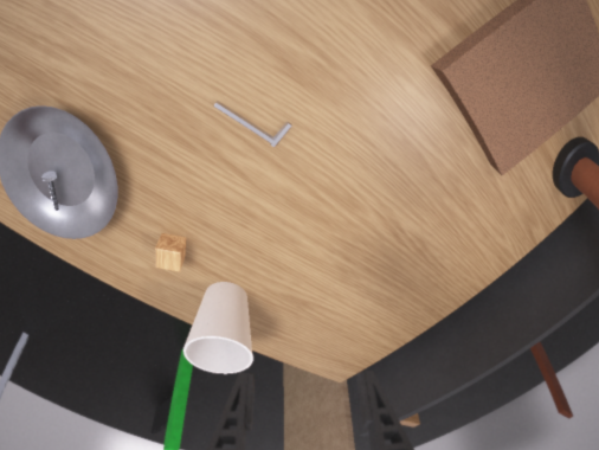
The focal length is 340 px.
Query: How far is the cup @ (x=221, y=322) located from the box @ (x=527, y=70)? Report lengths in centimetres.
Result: 46 centimetres.
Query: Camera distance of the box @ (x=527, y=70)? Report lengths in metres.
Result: 0.27 metres.
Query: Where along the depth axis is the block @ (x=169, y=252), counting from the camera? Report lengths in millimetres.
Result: 389 millimetres.
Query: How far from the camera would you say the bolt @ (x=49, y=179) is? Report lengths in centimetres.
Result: 33 centimetres.
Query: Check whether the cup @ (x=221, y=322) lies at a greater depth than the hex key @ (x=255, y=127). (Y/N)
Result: Y.
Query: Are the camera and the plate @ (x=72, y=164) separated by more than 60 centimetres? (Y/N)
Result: N.
